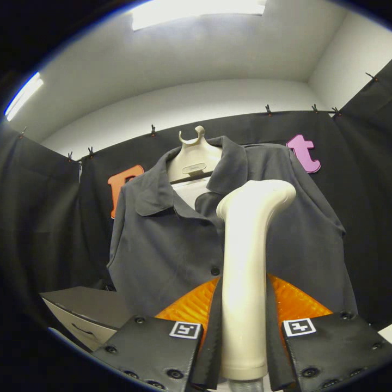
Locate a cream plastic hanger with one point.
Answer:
(195, 157)

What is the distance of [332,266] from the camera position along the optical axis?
0.195m

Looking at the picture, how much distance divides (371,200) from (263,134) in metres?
0.911

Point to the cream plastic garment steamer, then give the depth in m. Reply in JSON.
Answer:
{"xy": [246, 272], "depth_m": 0.101}

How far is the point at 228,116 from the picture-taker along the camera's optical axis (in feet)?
3.890

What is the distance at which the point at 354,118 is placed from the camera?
830 mm

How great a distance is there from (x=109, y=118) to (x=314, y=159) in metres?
2.616

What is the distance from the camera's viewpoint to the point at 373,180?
71.4 centimetres

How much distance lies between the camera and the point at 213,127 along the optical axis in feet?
3.781

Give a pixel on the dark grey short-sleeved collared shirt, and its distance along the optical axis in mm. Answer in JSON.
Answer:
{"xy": [173, 245], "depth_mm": 312}

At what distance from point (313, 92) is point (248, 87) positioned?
3.491ft

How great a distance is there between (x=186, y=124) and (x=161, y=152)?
0.310 m

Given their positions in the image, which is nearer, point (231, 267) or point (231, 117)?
point (231, 267)

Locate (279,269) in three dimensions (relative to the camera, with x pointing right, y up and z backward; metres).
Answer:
(0.130, -0.139, -0.244)

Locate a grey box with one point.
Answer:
(87,313)

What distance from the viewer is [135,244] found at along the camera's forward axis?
33.7cm

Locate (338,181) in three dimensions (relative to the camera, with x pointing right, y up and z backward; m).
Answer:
(0.871, 0.122, -0.848)

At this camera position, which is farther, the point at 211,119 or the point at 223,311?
the point at 211,119

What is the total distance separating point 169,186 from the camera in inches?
13.75

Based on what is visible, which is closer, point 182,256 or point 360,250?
point 182,256

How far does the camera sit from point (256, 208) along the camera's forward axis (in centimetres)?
13.5
